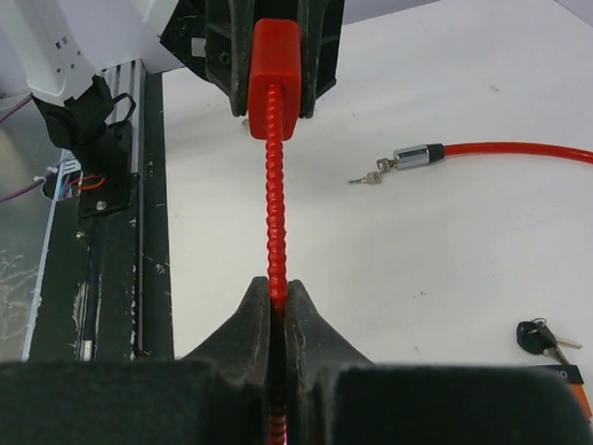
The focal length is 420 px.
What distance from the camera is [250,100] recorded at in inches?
5.94

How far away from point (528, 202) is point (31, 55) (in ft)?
1.899

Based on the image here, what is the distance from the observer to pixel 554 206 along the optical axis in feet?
1.585

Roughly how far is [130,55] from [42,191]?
34.8cm

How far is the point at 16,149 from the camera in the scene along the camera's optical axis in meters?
0.695

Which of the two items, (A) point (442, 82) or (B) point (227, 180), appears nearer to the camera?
(B) point (227, 180)

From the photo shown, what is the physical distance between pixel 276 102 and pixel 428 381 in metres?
0.122

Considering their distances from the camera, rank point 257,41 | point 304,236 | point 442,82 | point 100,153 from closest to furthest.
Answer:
point 257,41
point 304,236
point 100,153
point 442,82

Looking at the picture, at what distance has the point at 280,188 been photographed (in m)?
0.127

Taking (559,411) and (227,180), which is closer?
(559,411)

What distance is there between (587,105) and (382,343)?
0.444 m

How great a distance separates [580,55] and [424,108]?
0.840 feet

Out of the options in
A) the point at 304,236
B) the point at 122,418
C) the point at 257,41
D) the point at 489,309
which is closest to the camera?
the point at 122,418

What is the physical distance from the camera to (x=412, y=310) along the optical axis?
425 mm

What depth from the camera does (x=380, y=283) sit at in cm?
44.9

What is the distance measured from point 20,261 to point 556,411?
24.82 inches

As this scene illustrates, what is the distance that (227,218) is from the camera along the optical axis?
1.756 ft

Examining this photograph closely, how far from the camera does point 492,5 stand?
0.766 meters

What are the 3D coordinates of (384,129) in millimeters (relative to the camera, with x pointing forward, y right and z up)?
(598, 123, 129)

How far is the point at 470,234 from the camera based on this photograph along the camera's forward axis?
47.3 cm

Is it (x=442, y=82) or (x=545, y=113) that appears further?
(x=442, y=82)

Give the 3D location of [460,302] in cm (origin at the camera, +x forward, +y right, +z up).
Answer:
(42.5, 16.4, -8.0)

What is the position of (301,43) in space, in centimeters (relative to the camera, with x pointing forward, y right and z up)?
(16.6, 0.2, 6.9)
